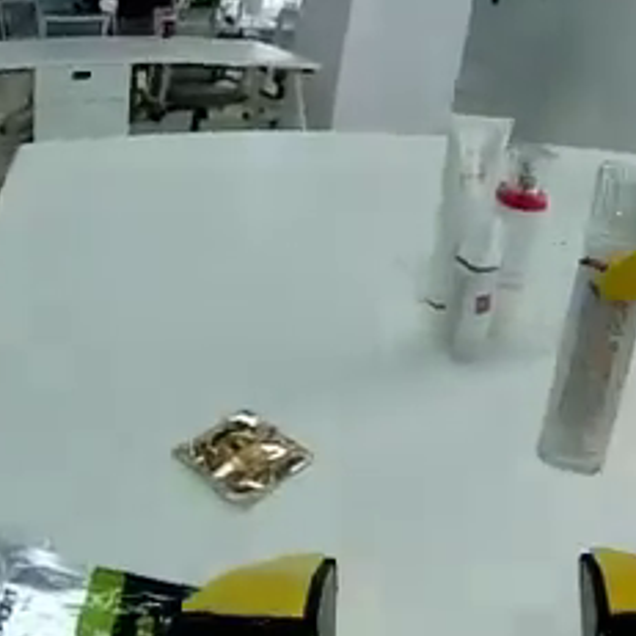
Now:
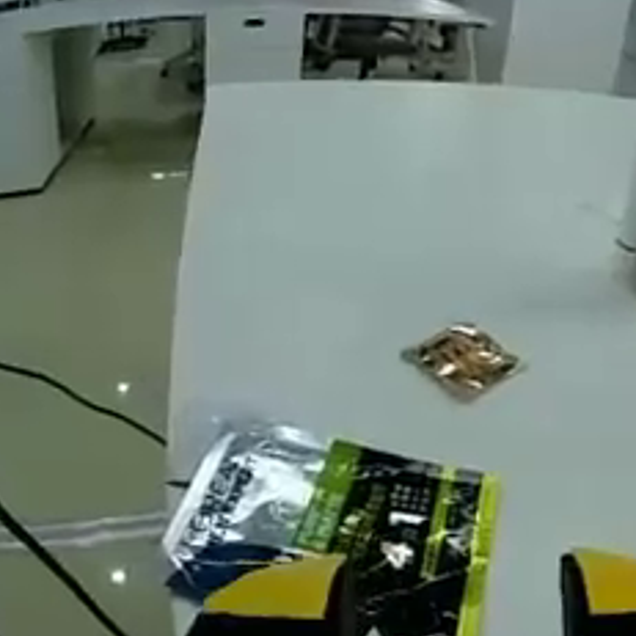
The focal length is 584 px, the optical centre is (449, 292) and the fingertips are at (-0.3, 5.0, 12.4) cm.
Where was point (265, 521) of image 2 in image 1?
out of view
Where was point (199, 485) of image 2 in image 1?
out of view
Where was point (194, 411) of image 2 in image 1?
out of view
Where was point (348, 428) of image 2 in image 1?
[110, 550]
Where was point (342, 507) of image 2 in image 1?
out of view
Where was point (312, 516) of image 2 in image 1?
out of view
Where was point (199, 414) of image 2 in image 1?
out of view
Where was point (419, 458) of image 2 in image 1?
[191, 581]
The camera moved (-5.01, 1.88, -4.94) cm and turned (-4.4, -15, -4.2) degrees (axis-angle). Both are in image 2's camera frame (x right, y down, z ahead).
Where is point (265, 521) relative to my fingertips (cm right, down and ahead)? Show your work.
Same point in image 1: out of view, so can't triangulate
Estimated depth ≈ 26.4 cm
Right of the camera ≈ -9.2 cm
Down from the camera ≈ 11.4 cm
From the fingertips = (right, down, depth) − fingertips = (-9.2, 11.4, 26.4) − (-0.3, 5.0, 12.4) = (-8.9, 6.4, 14.0) cm
Between the fingers? no
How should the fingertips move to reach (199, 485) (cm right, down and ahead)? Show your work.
Same point in image 1: out of view, so can't triangulate
Estimated depth ≈ 27.5 cm
Right of the camera ≈ -13.2 cm
Down from the camera ≈ 10.2 cm
From the fingertips = (right, down, depth) − fingertips = (-13.2, 10.2, 27.5) − (-0.3, 5.0, 12.4) = (-12.9, 5.2, 15.1) cm
Between the fingers? no
